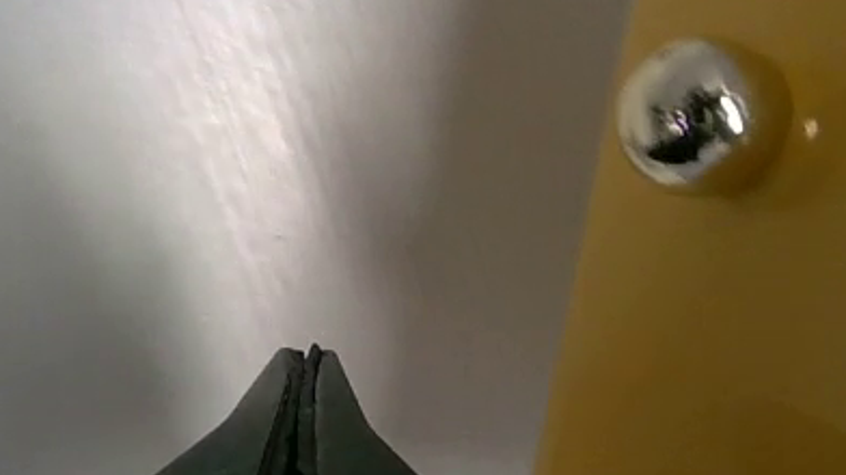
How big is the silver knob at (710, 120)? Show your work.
Actual span ≈ 2.3 cm
Edges: (620, 94), (782, 141)
Apparent span = sqrt((782 - 620)^2 + (141 - 94)^2) = 169 px
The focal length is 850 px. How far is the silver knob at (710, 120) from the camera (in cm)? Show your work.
Distance = focal length * actual span / apparent span = 850 * 2.3 / 169 = 11.6 cm
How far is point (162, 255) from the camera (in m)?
0.240
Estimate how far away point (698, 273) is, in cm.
13.0
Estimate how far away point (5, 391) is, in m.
0.235
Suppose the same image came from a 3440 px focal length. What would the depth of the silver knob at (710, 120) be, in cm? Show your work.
Distance = focal length * actual span / apparent span = 3440 * 2.3 / 169 = 46.8 cm
